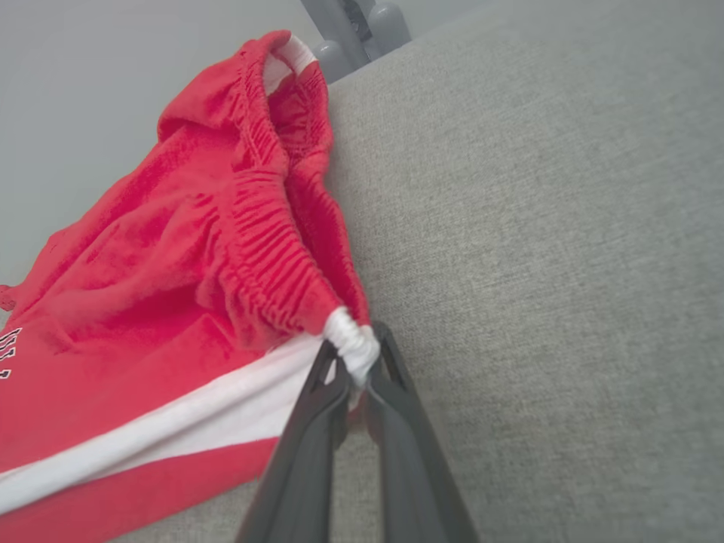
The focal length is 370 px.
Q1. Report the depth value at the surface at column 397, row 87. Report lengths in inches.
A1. Its depth is about 7.5 inches.

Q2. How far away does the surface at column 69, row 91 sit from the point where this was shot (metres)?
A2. 0.438 metres.

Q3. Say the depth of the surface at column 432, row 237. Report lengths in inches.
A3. Approximately 5.3 inches.

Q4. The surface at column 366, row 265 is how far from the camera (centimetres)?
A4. About 14.3 centimetres.

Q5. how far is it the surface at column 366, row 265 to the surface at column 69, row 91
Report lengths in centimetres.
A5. I get 50.5 centimetres.

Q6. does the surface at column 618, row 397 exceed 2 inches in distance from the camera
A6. yes

